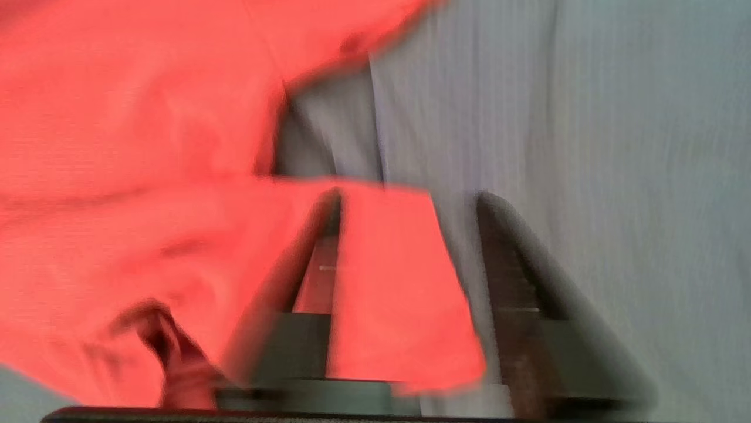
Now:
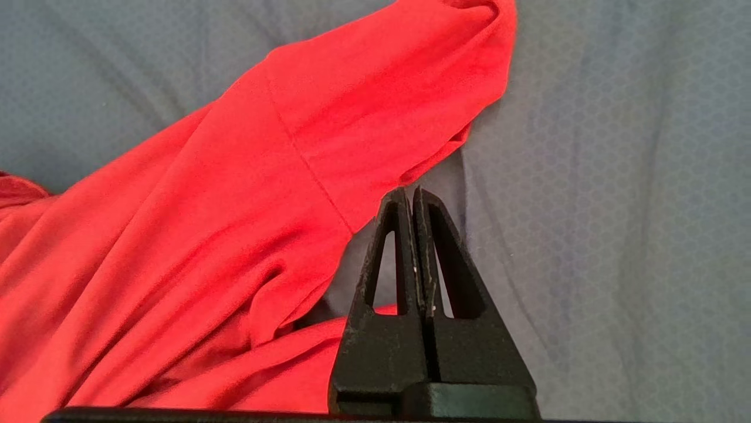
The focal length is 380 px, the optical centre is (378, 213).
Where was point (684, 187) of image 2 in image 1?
[584, 65]
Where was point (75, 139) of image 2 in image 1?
out of view
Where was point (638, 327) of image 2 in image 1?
[551, 204]
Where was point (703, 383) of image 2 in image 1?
[617, 253]
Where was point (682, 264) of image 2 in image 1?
[588, 140]
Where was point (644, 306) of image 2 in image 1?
[555, 183]
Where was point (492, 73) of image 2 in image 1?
out of view
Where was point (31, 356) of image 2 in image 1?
out of view
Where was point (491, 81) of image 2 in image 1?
out of view
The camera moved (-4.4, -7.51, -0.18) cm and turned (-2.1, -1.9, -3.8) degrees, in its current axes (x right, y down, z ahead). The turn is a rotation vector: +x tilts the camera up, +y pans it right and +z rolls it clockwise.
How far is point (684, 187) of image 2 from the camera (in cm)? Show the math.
In image 1: (584, 65)
Lens distortion: small
Corrected for the turn = (584, 65) rotated by (2.1, 1.9, 3.8) degrees = (614, 61)
Parallax in y = 61 - 187 = -126 px
Pixels from centre = 61 - 213 = -152 px
Depth = (focal length · move down - pixels from centre · move ahead) / parallax = (380 · (-7.51) - (-152) · (-0.18)) / (-126) = (-2853.8 - 27.36) / (-126) = -2881.16 / (-126) = 22.9 cm
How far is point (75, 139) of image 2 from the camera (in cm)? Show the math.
In image 1: out of view, so can't triangulate
Depth ≈ 27.2 cm
